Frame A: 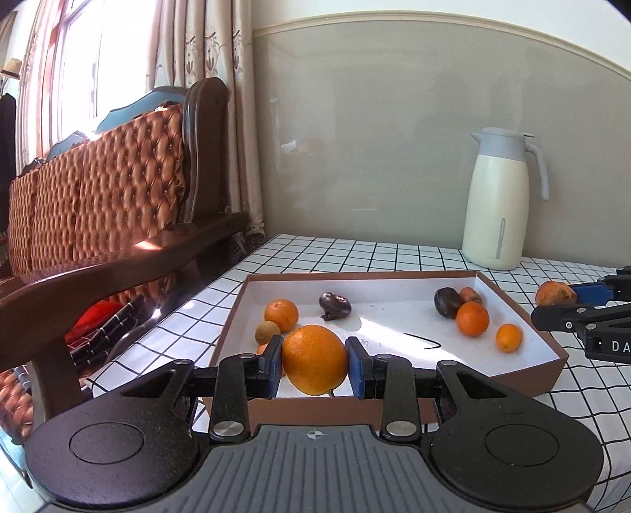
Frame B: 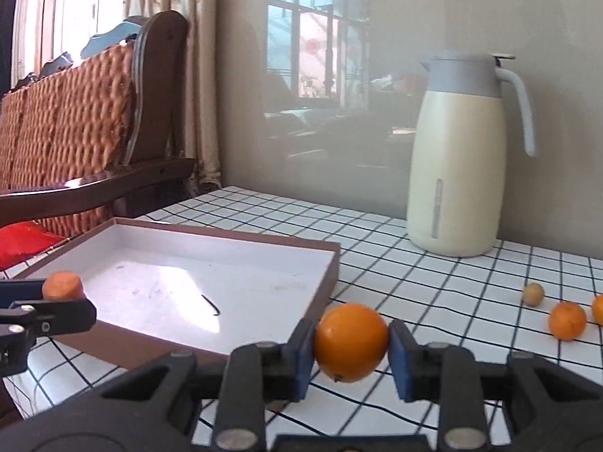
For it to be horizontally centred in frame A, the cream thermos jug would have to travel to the left.
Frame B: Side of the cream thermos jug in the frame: right.
